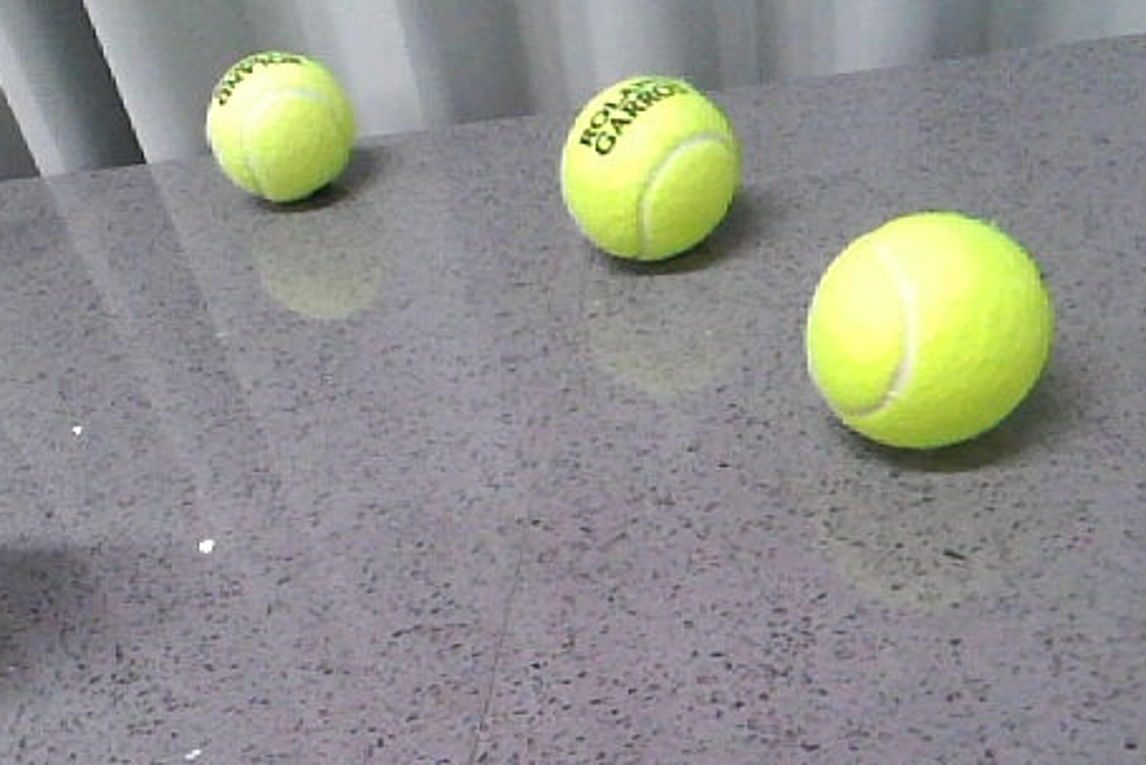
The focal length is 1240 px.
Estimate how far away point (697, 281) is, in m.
0.475
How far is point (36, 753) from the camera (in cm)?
34.4
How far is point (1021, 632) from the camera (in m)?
0.312
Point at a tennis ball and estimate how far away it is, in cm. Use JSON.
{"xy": [649, 170], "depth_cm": 45.2}
